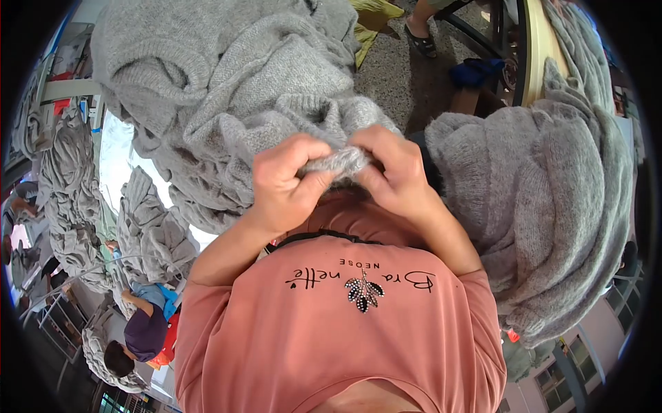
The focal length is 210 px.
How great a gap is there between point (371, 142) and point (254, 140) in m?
0.138

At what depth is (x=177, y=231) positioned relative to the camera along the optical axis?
1.052 m

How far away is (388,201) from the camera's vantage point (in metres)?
0.195

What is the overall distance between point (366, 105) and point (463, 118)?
9.88 inches

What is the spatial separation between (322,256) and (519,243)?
28.2cm

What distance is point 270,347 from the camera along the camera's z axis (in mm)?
152

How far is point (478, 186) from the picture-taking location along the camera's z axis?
27.8 centimetres

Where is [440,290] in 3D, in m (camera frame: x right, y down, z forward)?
(0.121, 0.085, 0.192)

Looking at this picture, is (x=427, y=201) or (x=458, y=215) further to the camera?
(x=458, y=215)

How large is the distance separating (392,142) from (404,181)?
0.119ft

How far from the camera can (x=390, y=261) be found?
0.713 ft

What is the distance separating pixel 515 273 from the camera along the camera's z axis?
0.243m

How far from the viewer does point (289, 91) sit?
0.293 meters

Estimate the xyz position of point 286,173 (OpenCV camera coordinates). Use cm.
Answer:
(-3.3, -3.0, 16.5)

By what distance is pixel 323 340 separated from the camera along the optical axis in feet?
0.528

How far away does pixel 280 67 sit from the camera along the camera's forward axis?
0.904 ft

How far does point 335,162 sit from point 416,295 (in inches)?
5.94

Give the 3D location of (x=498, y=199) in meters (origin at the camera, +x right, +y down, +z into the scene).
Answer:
(0.265, -0.019, 0.248)

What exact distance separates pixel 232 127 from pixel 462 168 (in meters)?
0.361

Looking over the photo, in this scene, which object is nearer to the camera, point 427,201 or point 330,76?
point 427,201
